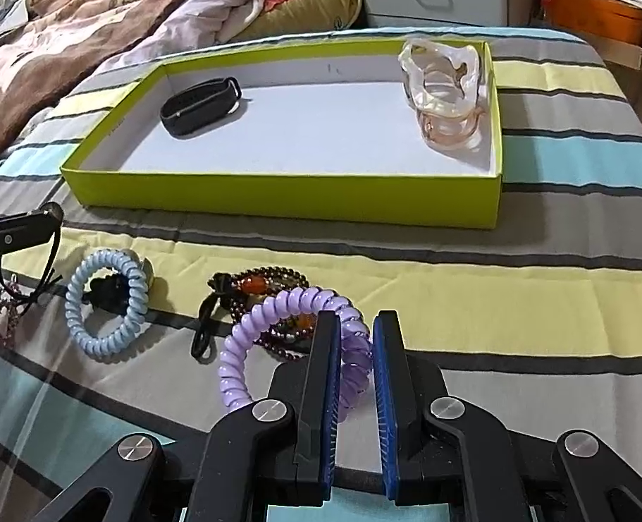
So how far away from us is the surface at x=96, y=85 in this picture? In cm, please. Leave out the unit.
45.1
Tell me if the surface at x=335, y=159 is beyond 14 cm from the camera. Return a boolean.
true
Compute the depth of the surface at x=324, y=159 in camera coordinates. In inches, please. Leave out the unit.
10.1
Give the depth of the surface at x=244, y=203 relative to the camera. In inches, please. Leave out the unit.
8.9
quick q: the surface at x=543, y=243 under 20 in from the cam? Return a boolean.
true
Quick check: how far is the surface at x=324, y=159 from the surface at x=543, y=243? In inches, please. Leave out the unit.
5.3
